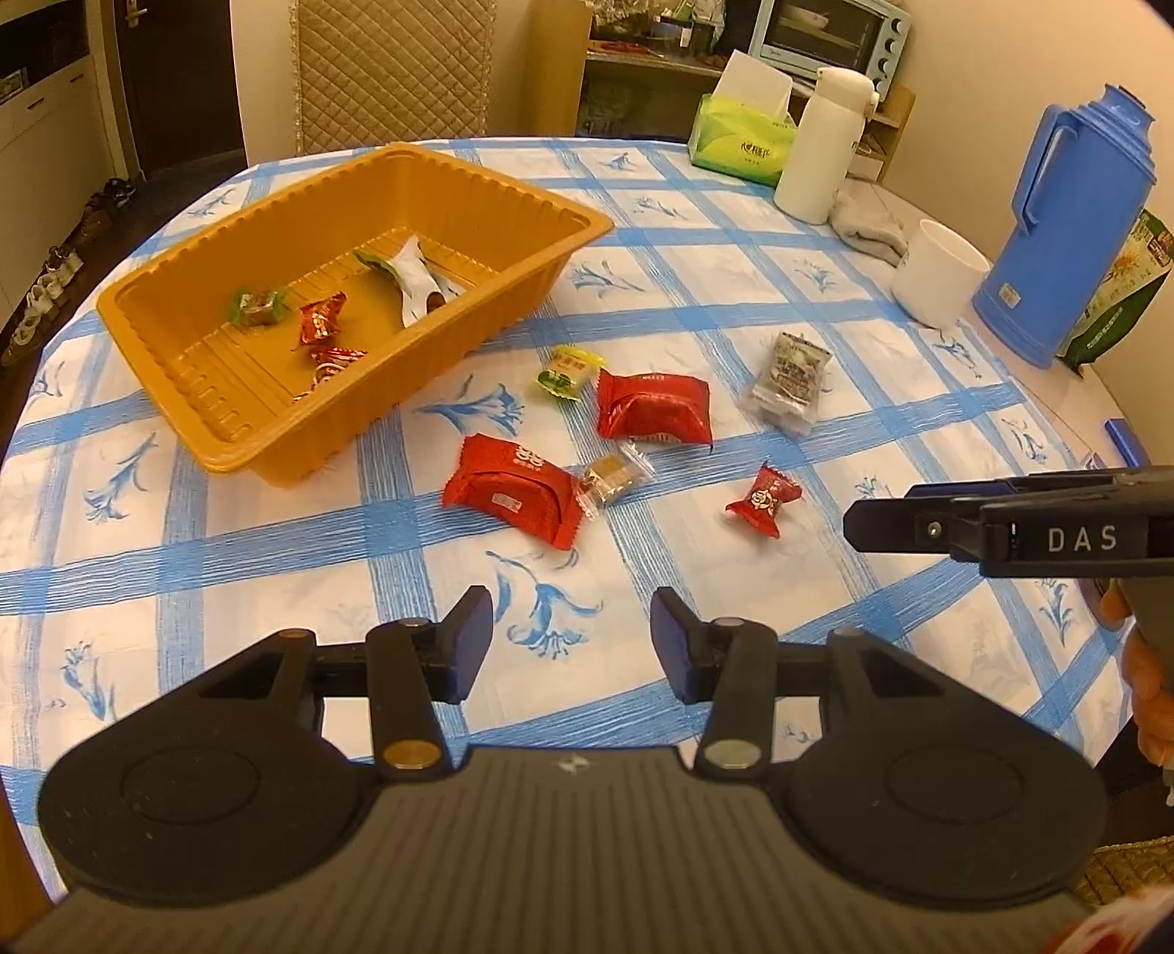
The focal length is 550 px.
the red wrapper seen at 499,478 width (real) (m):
0.034
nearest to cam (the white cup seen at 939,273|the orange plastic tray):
orange plastic tray
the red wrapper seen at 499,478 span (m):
0.062
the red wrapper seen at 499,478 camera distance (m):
0.240
